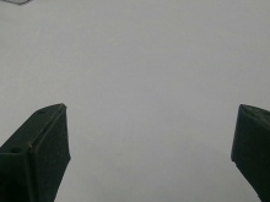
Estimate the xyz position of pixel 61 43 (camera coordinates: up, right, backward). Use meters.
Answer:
(0.060, -0.076, -0.280)

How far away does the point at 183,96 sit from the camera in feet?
0.678

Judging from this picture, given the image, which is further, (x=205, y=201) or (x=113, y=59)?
(x=113, y=59)

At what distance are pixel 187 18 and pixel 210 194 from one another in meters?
0.201

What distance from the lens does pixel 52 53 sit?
26.9cm

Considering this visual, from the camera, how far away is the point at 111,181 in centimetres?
15.9

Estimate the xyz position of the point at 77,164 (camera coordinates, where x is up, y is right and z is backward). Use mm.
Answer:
(-42, -37, -170)

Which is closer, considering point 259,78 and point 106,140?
point 106,140

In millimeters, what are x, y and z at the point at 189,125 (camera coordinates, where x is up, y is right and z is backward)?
(-17, 38, -185)

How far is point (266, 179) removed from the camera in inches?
3.35

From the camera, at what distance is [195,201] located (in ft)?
0.476

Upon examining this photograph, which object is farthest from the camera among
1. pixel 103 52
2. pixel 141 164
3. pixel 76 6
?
pixel 76 6

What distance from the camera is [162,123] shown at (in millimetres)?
189

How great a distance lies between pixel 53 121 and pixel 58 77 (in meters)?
0.160

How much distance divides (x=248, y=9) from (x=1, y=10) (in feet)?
1.010

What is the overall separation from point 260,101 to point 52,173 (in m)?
0.164

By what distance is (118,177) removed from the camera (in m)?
0.161

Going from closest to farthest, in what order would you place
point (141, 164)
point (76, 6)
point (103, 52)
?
point (141, 164), point (103, 52), point (76, 6)

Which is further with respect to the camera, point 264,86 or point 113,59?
point 113,59

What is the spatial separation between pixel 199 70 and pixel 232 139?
75 millimetres

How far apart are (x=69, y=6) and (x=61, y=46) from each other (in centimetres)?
9.2

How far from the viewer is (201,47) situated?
251 millimetres

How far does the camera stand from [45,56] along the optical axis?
10.45 inches
